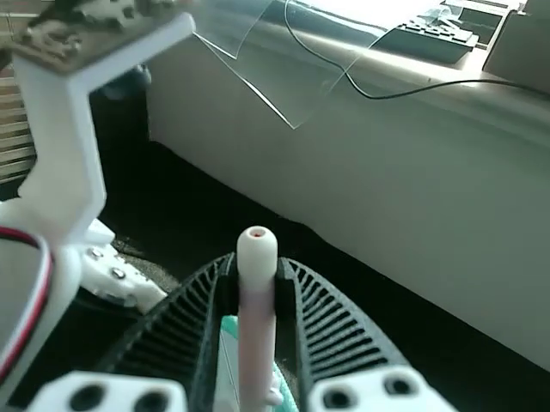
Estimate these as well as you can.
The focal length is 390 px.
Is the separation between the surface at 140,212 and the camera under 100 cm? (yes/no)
Yes
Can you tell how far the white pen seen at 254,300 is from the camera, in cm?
12.3 cm
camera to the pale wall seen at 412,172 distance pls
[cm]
39.7 cm
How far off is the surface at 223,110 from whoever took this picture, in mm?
521 mm
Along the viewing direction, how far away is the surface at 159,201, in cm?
57.2 cm
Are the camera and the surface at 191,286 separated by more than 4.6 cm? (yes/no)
Yes
